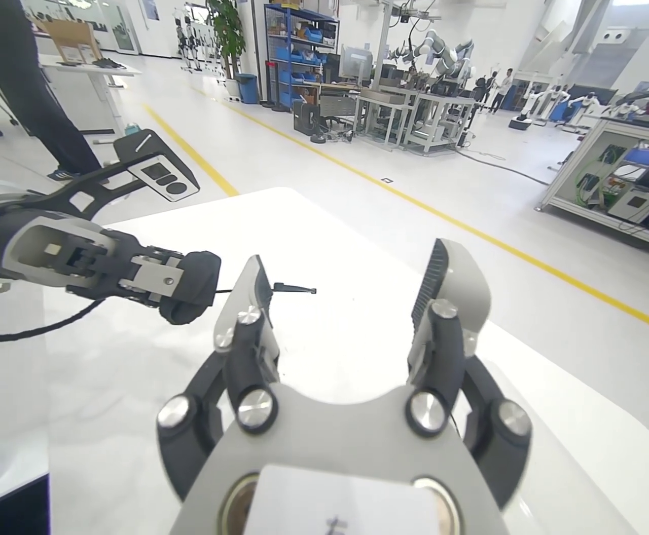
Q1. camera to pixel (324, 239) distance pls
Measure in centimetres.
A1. About 61cm.

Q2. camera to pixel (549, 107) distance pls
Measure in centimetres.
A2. About 567cm.

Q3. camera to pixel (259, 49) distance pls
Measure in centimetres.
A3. About 455cm.

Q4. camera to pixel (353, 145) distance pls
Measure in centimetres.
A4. About 367cm.

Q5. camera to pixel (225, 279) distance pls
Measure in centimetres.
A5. About 46cm.

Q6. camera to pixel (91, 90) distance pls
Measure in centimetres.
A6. About 240cm.

